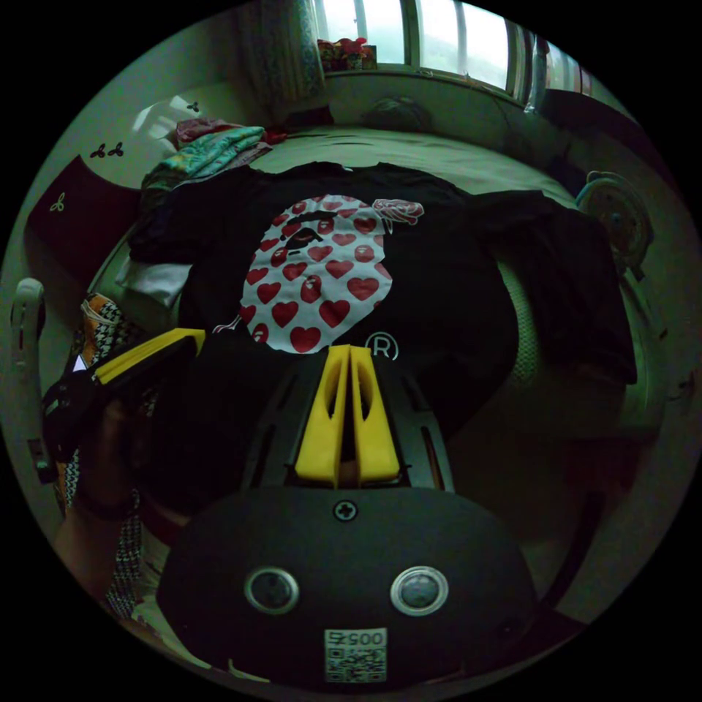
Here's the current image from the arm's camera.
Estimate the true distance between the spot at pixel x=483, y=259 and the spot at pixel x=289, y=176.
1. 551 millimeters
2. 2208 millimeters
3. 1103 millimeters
1. 551 millimeters
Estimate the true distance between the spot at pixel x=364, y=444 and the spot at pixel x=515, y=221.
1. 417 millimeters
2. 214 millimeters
1. 417 millimeters
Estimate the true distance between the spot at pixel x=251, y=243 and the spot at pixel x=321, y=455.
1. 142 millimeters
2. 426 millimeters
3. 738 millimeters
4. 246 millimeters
2. 426 millimeters
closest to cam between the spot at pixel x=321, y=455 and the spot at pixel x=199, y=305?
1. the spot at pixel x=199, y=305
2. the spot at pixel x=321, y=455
2. the spot at pixel x=321, y=455
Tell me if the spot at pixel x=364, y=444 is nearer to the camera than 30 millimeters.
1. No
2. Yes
1. No
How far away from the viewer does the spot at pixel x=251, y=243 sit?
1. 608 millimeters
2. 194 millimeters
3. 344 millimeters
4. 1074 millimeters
3. 344 millimeters
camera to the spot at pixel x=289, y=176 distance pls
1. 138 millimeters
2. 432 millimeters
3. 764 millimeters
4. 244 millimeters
2. 432 millimeters
